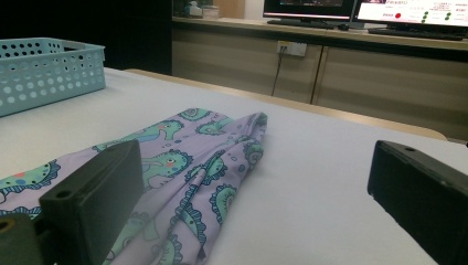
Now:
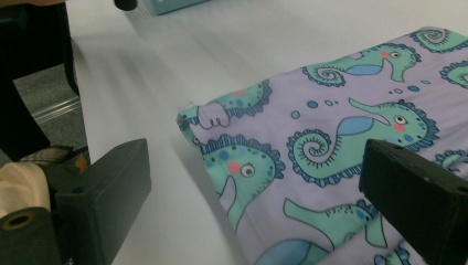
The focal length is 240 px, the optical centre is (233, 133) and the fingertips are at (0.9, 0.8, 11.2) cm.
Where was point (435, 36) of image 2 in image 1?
[191, 112]
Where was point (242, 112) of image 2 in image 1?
[22, 188]
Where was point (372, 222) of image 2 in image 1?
[146, 224]
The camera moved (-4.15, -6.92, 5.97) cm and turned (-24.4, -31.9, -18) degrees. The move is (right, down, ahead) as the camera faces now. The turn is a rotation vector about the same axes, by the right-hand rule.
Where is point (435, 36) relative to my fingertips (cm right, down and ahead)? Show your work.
Match in image 1: (191, 112)
Lens distortion: small
Without the rotation = (191, 112) rotated by (24.4, 31.9, 18) degrees = (365, -1)
Shift in x = 365 − 435 = -70 px
Pixels from centre = 365 − 233 = 132 px
Depth = (focal length × move right − pixels from centre × move ahead) / shift = (240 × (-4.15) − 132 × 5.97) / (-70) = (-996 − 788.04) / (-70) = -1784.04 / (-70) = 25.5 cm
Right of the camera ≈ 21.7 cm
Down from the camera ≈ -10.3 cm
Offset = (right, down, depth) − fingertips = (21.7, -10.3, 25.5) − (0.9, 0.8, 11.2) = (20.8, -11.1, 14.3) cm
Would the fingertips close on that exact spot? no
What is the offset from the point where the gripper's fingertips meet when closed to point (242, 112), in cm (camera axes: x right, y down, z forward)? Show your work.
Match in image 1: (22, 188)
Lens distortion: small
Without the rotation = (22, 188) rotated by (24.4, 31.9, 18) degrees = (199, 47)
Shift in y = 47 − 112 = -65 px
Pixels from centre = 47 − 133 = -86 px
Depth = (focal length × move down − pixels from centre × move ahead) / shift = (240 × (-6.92) − (-86) × 5.97) / (-65) = (-1660.8 − (-513.42)) / (-65) = -1147.38 / (-65) = 17.7 cm
Right of the camera = (x − centre x) × depth / focal length = (242 − 233) × 17.7 / 240 = 0.7 cm
Down from the camera = (y − centre y) × depth / focal length = (112 − 133) × 17.7 / 240 = -1.5 cm
Offset = (right, down, depth) − fingertips = (0.7, -1.5, 17.7) − (0.9, 0.8, 11.2) = (-0.2, -2.3, 6.5) cm
Would the fingertips close on that exact spot? no
